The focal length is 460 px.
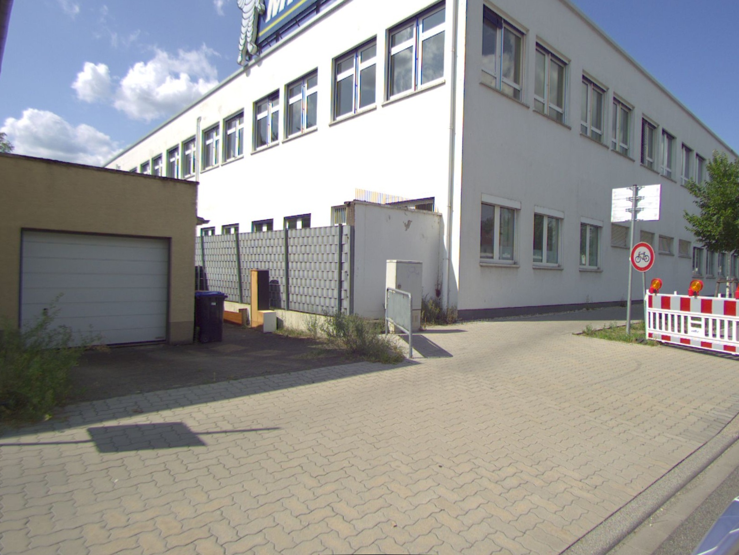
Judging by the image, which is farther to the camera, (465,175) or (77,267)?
(465,175)

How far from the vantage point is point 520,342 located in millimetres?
8628

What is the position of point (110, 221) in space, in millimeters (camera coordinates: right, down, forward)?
(-4880, -1024, 8781)

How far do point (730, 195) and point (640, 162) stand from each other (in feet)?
17.5

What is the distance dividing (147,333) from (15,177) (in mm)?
3490

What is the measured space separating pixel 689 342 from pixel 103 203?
1136 cm

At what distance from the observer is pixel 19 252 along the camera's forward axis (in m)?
7.91

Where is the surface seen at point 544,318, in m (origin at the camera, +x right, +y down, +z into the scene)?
(4.89, 1.10, 12.71)

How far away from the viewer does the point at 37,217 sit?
26.4 feet

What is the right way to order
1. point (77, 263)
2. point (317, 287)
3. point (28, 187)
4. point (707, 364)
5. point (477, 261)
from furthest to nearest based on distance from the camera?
1. point (477, 261)
2. point (317, 287)
3. point (77, 263)
4. point (28, 187)
5. point (707, 364)

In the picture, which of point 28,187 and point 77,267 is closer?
point 28,187

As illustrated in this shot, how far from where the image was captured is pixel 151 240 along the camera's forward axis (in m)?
9.54

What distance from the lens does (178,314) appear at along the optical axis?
965 centimetres

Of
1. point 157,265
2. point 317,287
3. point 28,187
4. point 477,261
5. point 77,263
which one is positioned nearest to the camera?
point 28,187

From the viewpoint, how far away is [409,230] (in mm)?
11343

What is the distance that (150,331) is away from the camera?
9.59 metres

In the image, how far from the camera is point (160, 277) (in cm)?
968

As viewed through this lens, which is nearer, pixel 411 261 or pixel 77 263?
pixel 77 263

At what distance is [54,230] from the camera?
27.2 ft

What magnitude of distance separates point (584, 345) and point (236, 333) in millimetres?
7828

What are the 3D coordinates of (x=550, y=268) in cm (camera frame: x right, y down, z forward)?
(583, -28, 1462)

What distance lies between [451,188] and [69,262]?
28.0 ft

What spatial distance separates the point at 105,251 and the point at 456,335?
277 inches
